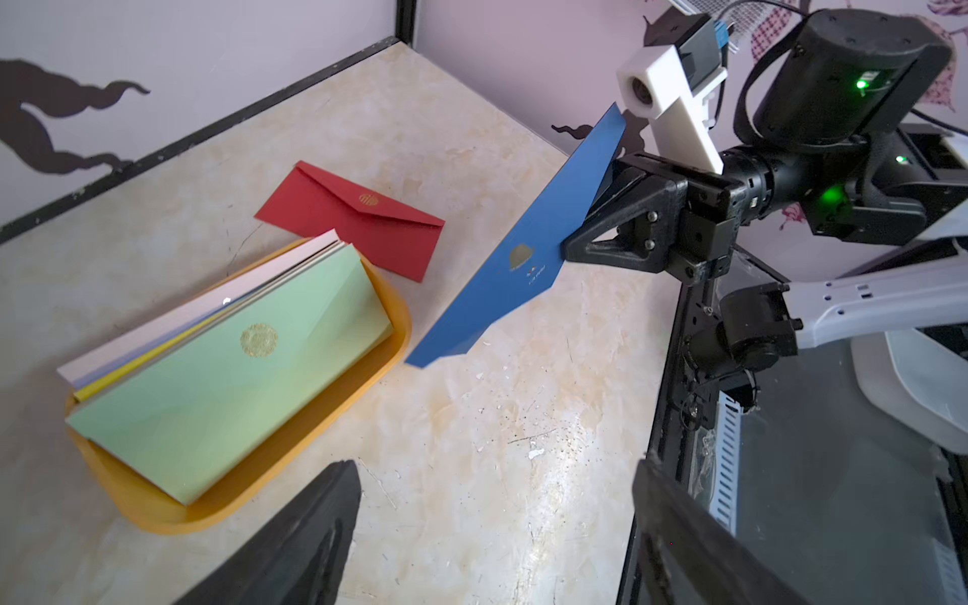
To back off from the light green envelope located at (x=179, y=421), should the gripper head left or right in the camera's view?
right

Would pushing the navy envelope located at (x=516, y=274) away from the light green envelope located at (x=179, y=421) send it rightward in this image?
yes

